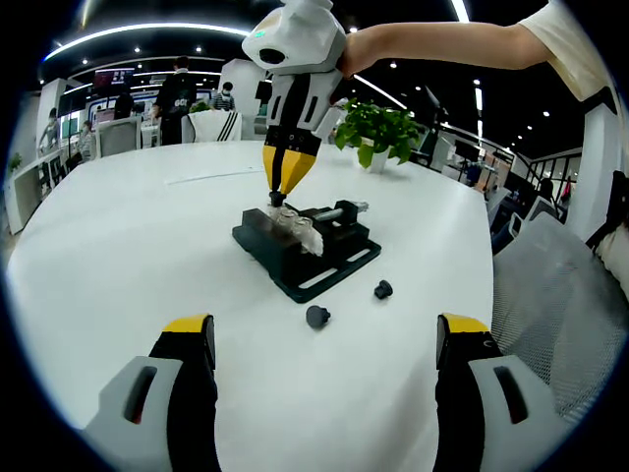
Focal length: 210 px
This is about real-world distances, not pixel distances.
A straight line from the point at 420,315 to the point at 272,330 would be 143 mm long.
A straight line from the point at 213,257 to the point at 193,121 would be 995 mm long.
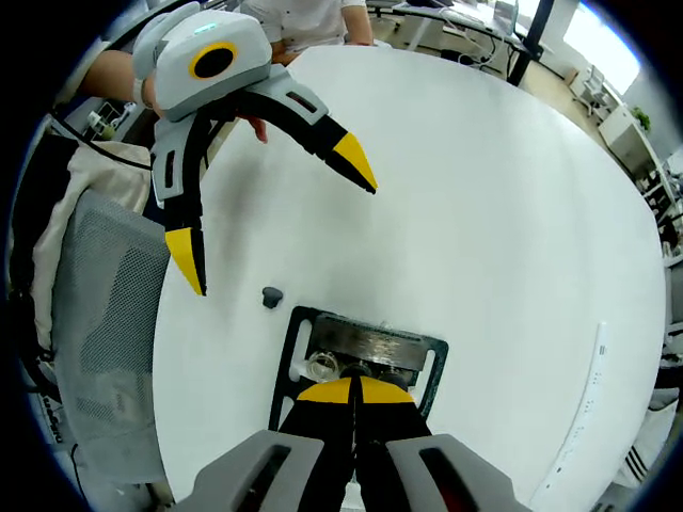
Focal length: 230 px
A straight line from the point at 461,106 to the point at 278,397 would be 429 mm long.
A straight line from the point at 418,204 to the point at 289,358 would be 187 mm long.
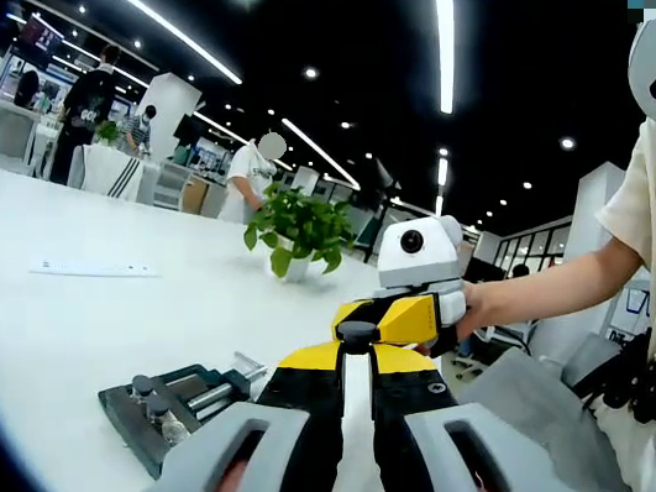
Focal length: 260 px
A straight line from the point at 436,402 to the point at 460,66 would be 3170 mm long.
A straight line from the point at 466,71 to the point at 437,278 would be 3071 mm long.
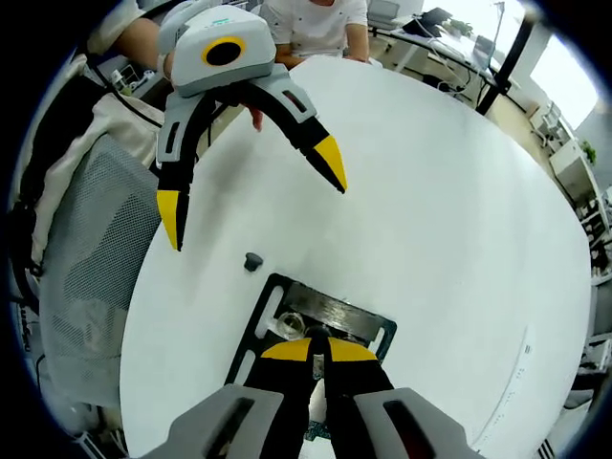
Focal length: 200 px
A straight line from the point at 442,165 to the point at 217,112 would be 1655 mm long.
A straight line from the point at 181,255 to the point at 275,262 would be 124 mm long.
